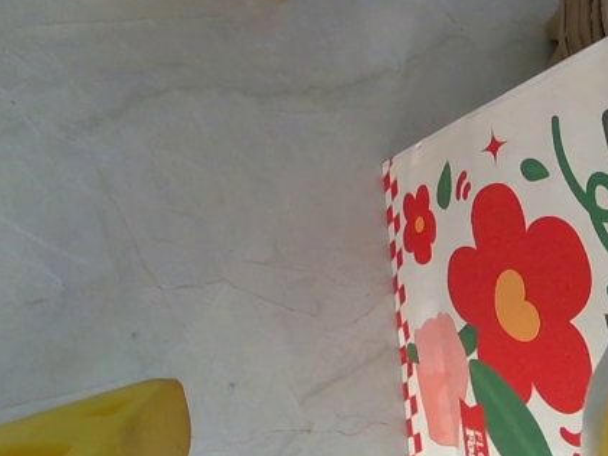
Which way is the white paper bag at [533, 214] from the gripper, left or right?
Right.
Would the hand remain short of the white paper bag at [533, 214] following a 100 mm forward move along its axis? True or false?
True.
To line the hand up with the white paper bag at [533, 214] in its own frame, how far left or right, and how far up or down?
Right by 64 mm, down by 42 mm.
